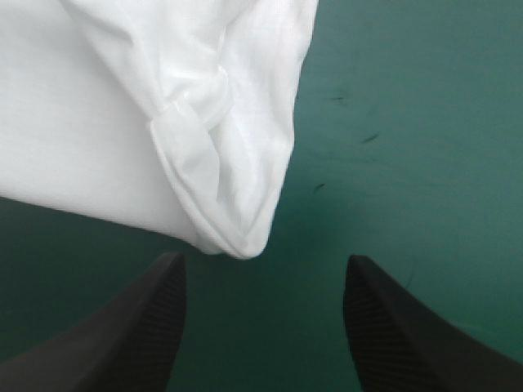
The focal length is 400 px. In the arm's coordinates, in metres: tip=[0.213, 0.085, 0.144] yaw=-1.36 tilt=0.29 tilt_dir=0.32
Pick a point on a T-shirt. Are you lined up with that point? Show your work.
T-shirt: at (241, 240)
Where the gripper would land: (267, 243)
Offset right in the picture ≈ -0.011 m
Offset up in the picture ≈ 0.002 m
Picture right, in the arm's axes = (cos(yaw), sin(yaw)) = (cos(-1.36), sin(-1.36)) = (0.209, -0.978)
Picture up, in the arm's axes = (-sin(yaw), cos(yaw)) = (0.978, 0.209)
Move = offset right × picture right + offset up × picture up = -0.011 × (0.209, -0.978) + 0.002 × (0.978, 0.209) = (0.000, 0.011) m
Goal = tip + move = (0.213, 0.085) + (0.000, 0.011) = (0.213, 0.096) m
Distance to move = √(0.000² + 0.011²) = 0.011 m
Lined up (within 0.02 m)? 0.011 < 0.02, so yes
